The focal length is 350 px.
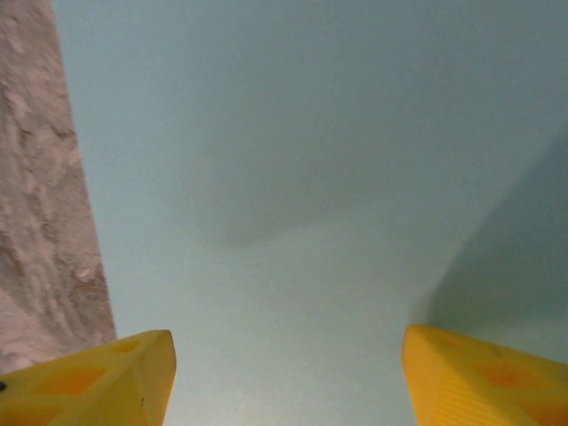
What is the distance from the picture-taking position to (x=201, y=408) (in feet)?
0.496

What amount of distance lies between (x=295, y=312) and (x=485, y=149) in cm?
7.2

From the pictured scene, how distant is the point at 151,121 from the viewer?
0.117 meters

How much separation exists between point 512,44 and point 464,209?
35mm

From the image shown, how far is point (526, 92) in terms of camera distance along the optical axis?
6.9 cm

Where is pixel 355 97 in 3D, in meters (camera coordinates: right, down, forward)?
(0.017, -0.029, 0.085)

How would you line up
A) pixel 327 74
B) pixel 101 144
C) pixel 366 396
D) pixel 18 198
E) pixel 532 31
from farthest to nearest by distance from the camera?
pixel 18 198 → pixel 101 144 → pixel 366 396 → pixel 327 74 → pixel 532 31

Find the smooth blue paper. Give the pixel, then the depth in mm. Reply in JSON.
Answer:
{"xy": [311, 177], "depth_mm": 96}

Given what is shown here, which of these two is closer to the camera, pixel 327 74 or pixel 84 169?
pixel 327 74

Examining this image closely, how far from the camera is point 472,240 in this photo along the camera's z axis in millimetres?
82

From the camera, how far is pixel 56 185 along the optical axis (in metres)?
0.154

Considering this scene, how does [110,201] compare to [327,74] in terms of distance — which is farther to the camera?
[110,201]

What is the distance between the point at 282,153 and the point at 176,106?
0.041 m

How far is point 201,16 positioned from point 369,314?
9.8cm

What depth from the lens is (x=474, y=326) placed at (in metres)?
0.087

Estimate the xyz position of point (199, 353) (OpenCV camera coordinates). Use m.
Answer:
(-0.035, 0.057, 0.141)

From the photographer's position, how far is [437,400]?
75 mm

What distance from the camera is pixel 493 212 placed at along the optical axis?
7.8 cm
